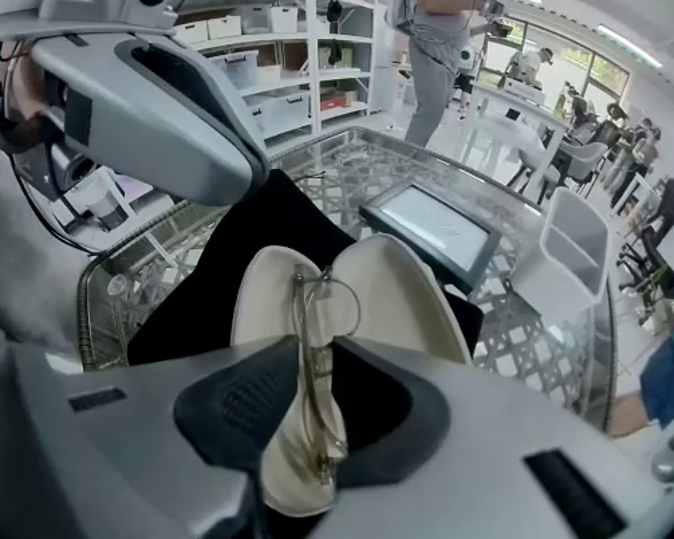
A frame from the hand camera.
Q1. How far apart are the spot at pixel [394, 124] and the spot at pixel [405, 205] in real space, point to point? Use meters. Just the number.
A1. 2.665

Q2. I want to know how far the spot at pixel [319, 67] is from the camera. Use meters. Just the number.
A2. 1.430

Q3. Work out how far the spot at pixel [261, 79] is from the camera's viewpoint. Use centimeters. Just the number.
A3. 115.1

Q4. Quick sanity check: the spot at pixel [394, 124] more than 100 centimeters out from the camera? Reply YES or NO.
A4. YES

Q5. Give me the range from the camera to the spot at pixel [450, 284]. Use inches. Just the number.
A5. 8.1

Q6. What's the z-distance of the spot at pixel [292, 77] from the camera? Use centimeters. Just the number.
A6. 131.2

